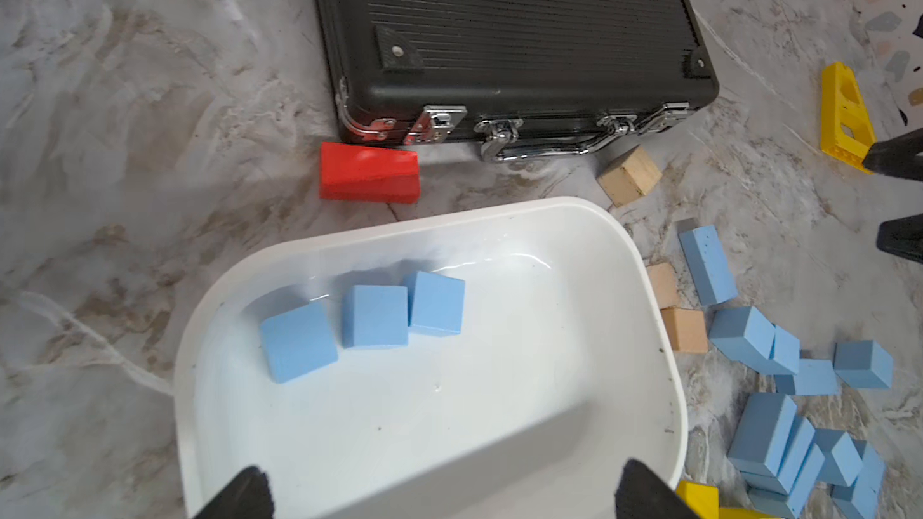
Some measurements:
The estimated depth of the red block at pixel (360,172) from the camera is 10.0 inches.
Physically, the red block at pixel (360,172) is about 2.3 inches in length.
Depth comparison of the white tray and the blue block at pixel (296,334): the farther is the white tray.
